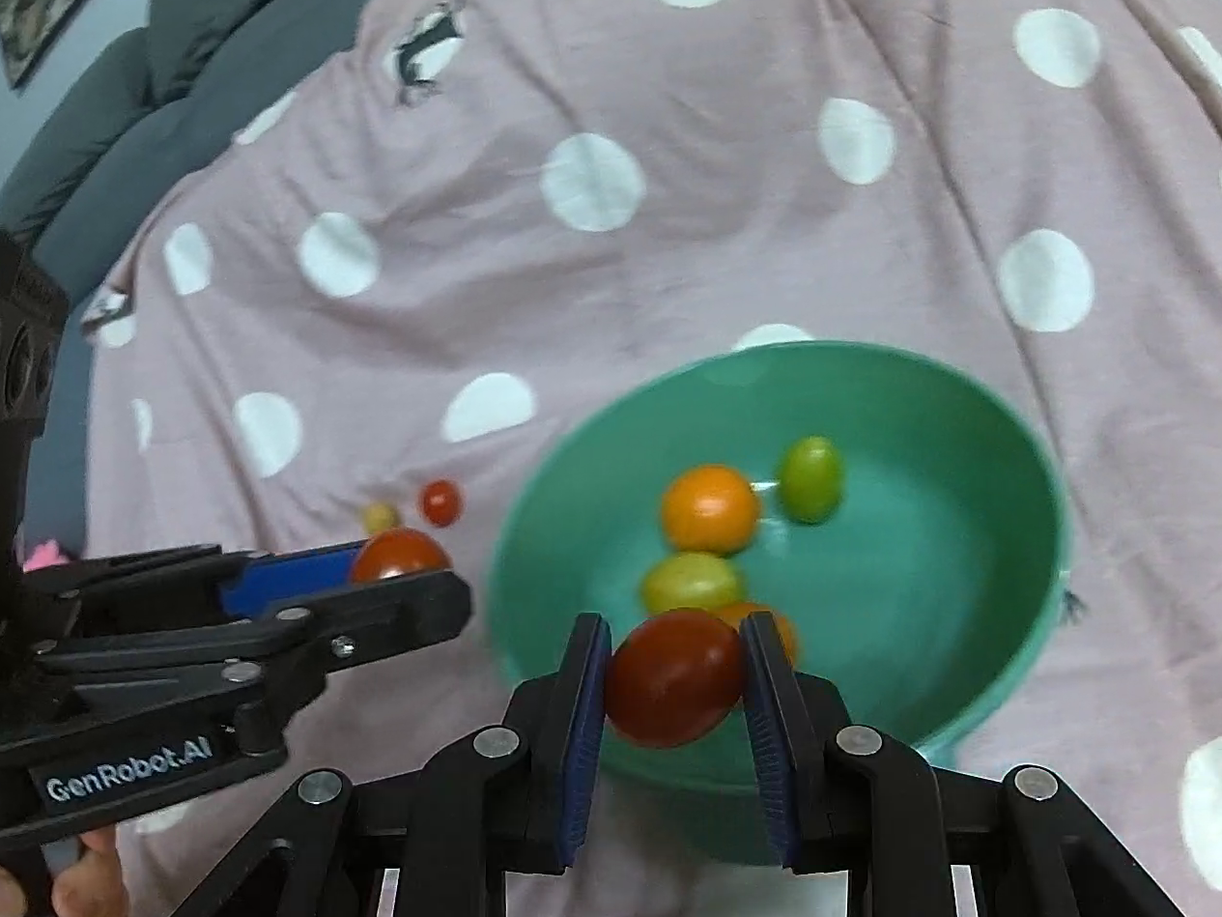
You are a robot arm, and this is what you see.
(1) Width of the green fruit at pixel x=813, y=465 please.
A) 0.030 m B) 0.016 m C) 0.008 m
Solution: A)
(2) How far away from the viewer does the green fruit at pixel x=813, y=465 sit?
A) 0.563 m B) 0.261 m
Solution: B)
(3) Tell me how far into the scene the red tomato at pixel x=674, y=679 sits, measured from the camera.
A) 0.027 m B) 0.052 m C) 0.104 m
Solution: C)
